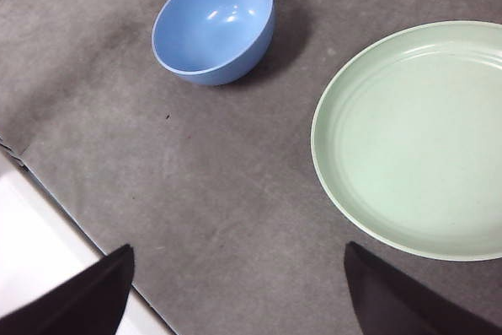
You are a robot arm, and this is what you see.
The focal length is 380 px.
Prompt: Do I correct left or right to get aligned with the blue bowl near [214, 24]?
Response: Looks like left.

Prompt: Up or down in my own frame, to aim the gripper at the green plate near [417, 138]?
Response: Move the gripper down.

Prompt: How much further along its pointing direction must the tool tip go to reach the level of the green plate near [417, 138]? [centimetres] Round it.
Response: Close to 20 centimetres.

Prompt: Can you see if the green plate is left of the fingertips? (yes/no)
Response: No.

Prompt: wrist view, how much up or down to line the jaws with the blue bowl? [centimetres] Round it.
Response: Estimate: 6 centimetres up.

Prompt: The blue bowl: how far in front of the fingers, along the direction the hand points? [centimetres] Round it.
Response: The blue bowl: 38 centimetres.

